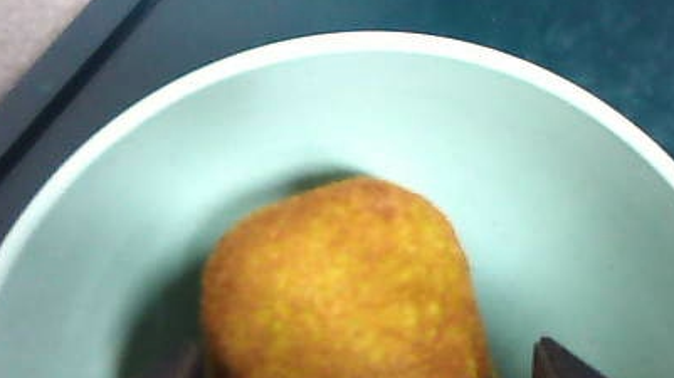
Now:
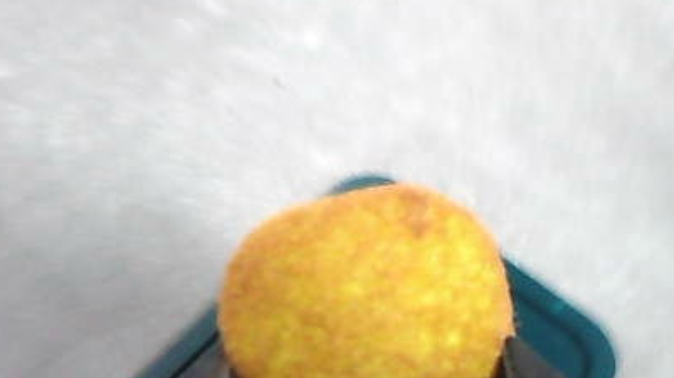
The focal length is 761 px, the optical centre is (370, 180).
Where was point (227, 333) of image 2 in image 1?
moved
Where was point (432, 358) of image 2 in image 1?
moved
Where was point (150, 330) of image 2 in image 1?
out of view
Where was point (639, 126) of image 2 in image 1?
out of view
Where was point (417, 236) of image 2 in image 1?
moved
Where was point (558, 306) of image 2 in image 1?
out of view
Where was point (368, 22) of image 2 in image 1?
out of view
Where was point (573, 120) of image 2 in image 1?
out of view
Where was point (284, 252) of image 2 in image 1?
moved
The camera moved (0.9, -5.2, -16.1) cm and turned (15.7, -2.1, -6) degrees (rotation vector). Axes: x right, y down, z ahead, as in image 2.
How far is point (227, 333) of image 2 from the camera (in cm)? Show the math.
Match in image 1: it moved, so can't triangulate
Estimated depth ≈ 11.9 cm
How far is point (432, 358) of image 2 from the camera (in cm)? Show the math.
Match in image 1: it moved, so can't triangulate
Estimated depth ≈ 11.0 cm
